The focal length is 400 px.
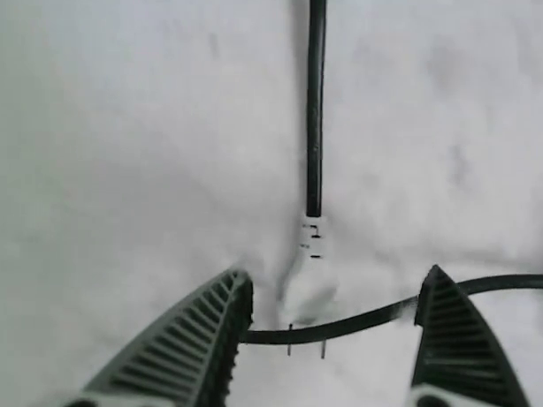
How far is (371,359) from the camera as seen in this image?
164mm

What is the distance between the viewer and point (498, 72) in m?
0.127

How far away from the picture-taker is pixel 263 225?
14.5cm

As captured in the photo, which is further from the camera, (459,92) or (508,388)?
(459,92)

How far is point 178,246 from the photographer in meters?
0.147

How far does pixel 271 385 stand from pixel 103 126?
12.3 cm

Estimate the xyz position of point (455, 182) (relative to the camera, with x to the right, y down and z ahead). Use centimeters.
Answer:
(6.3, -0.7, 13.9)

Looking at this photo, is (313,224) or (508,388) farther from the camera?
(313,224)

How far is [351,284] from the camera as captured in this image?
0.154m

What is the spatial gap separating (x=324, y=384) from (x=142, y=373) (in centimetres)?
10.3

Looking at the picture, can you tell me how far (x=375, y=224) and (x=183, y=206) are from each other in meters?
0.069

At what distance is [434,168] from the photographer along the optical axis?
13.7cm

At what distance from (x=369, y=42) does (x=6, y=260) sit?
0.149m

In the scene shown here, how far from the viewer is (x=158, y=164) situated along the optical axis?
13.6 cm

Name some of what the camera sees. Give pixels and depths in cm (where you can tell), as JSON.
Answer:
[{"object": "white two-prong plug", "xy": [303, 290], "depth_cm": 15.5}, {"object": "black cable", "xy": [347, 325]}]

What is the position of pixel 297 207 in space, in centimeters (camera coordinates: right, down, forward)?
(0.9, 0.2, 14.2)

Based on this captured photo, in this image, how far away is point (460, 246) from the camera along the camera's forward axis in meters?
0.148
